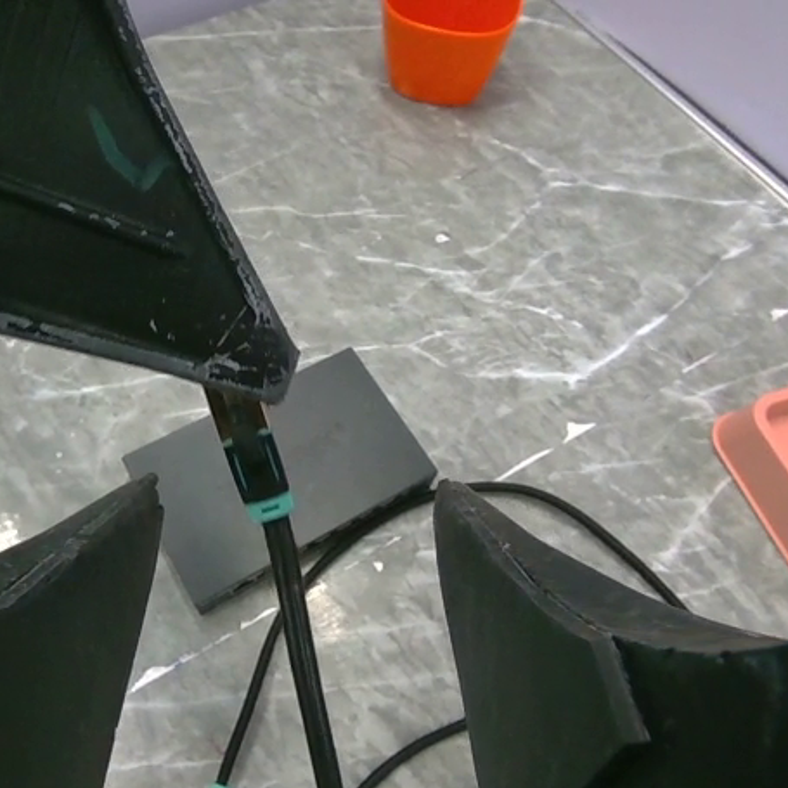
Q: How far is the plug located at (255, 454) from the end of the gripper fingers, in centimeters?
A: It measures 1.4 centimeters.
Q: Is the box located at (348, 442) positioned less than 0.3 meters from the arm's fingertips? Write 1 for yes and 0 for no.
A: 1
